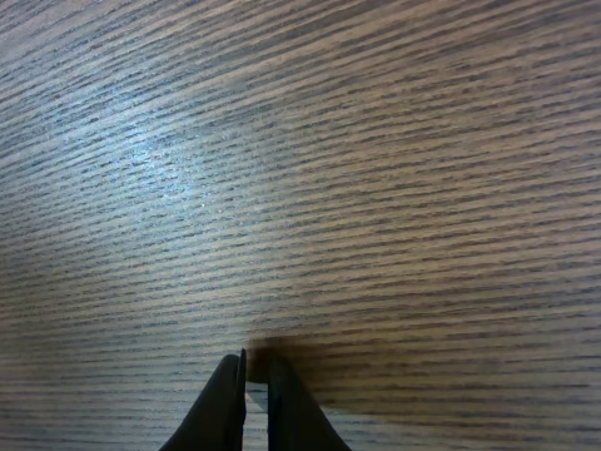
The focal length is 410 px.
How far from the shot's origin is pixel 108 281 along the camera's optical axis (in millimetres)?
105

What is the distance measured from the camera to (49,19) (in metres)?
0.095

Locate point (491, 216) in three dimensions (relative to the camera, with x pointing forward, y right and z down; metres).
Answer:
(0.081, 0.036, -0.002)

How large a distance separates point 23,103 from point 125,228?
45mm

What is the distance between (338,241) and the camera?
0.089 meters

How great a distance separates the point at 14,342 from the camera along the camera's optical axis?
0.386 feet

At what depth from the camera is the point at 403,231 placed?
8.5 cm

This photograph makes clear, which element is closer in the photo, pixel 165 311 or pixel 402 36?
pixel 402 36

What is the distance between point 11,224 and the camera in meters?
0.110

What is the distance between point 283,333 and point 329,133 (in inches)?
1.84

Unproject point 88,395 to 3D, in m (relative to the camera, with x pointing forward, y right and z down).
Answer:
(0.114, -0.063, 0.051)

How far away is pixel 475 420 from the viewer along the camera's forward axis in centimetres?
8.9

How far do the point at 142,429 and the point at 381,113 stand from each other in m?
0.105

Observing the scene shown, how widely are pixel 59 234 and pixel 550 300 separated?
117 mm

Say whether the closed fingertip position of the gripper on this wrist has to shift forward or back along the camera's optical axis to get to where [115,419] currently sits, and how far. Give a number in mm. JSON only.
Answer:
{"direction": "forward", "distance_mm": 19}

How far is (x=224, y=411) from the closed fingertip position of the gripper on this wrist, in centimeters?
2.9

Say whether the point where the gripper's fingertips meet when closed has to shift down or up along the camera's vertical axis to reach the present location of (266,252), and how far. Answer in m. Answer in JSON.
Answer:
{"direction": "up", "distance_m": 0.028}

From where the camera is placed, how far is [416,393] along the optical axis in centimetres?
9.1

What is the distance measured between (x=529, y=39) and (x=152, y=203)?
8.4 centimetres

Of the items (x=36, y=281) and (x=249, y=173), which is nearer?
(x=249, y=173)

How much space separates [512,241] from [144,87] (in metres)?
0.085

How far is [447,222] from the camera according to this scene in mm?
83

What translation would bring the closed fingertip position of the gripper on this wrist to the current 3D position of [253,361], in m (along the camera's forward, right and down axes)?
(0.005, -0.001, -0.001)

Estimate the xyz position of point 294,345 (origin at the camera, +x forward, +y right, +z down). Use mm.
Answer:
(95, -2, 28)
